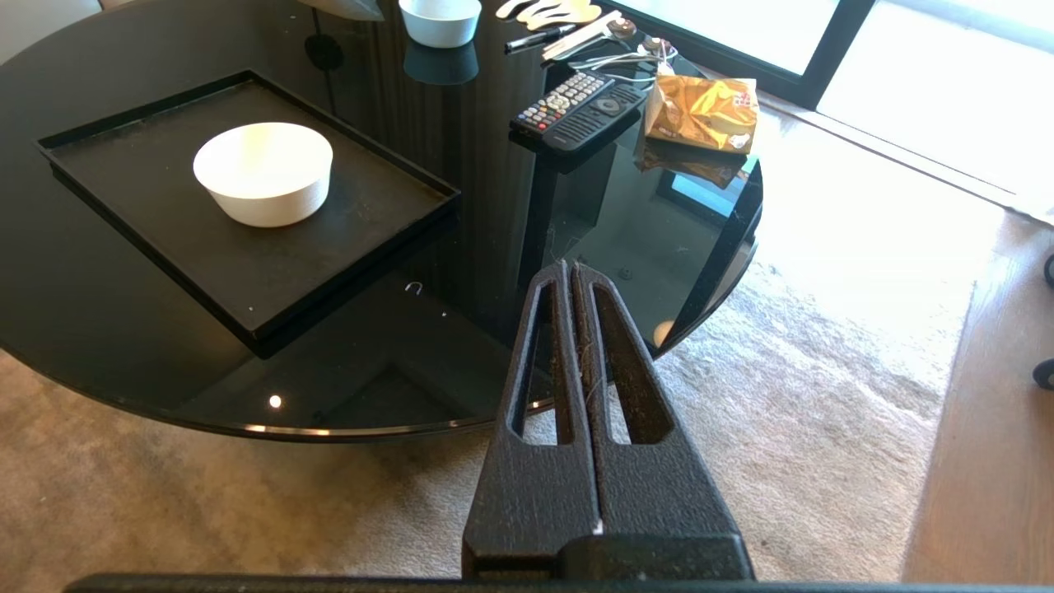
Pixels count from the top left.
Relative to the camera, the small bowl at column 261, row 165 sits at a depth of 55.3 centimeters.
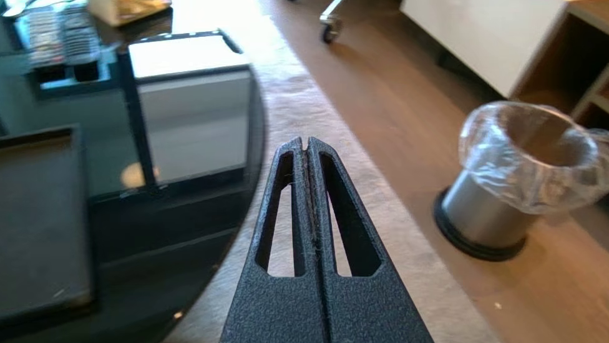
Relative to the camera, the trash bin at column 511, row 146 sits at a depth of 78.6 centimeters.
